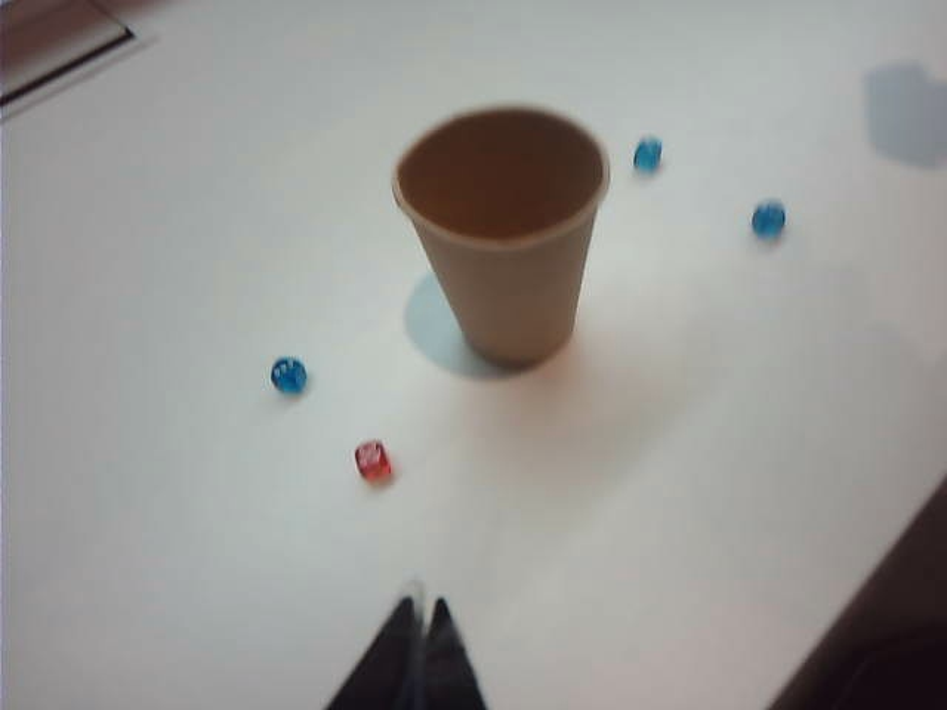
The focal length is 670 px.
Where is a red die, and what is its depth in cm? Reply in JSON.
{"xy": [373, 459], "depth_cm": 26.8}
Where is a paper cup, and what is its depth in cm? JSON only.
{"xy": [505, 230], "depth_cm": 29.5}
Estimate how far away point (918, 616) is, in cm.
24.3
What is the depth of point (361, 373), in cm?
30.6
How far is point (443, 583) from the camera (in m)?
0.249
